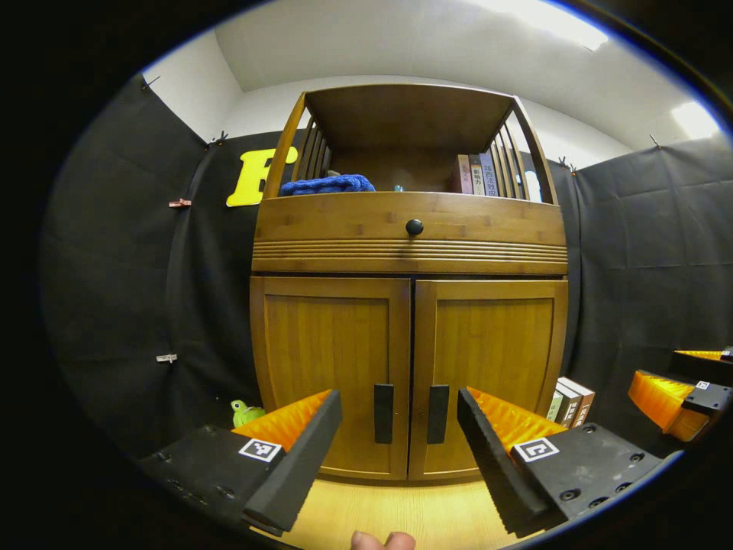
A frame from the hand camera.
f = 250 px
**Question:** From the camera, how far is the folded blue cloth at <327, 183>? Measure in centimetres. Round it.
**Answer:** about 46 cm

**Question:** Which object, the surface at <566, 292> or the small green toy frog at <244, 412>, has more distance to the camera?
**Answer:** the small green toy frog at <244, 412>

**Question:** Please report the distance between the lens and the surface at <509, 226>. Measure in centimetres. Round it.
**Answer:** about 36 cm

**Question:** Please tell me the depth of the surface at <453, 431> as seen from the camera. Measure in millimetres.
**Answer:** about 352 mm

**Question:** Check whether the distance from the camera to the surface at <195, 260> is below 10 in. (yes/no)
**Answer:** no

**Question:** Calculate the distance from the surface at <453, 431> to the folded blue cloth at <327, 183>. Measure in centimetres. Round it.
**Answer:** about 61 cm

